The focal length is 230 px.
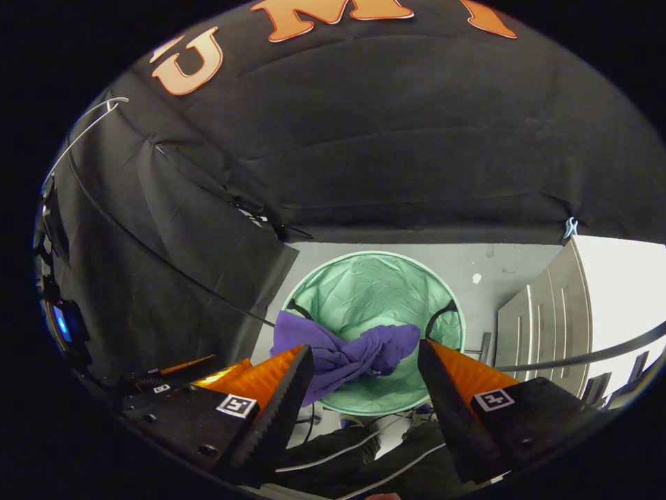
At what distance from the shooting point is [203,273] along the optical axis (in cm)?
87.9

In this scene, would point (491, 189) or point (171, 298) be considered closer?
point (491, 189)

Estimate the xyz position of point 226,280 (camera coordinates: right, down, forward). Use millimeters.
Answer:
(-511, 157, 967)

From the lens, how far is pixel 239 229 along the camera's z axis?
1029 mm

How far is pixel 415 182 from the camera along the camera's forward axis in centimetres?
74.0

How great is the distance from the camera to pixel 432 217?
0.885 m

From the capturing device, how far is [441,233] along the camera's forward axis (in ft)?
3.064

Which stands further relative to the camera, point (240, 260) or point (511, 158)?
point (240, 260)

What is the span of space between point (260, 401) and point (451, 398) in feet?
0.314

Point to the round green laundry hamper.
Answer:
(377, 267)

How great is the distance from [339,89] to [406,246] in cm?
81.6

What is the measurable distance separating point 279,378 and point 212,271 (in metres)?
0.959

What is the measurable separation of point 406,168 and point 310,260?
73.6cm

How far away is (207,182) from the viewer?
0.906 metres

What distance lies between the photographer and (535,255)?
708 millimetres

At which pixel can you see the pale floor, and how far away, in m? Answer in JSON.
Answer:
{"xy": [510, 267], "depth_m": 0.737}

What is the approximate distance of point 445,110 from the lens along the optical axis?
0.458m

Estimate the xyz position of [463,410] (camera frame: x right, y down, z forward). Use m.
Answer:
(0.056, 0.084, 0.063)

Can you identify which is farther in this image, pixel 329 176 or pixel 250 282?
pixel 250 282

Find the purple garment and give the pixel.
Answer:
[343,350]
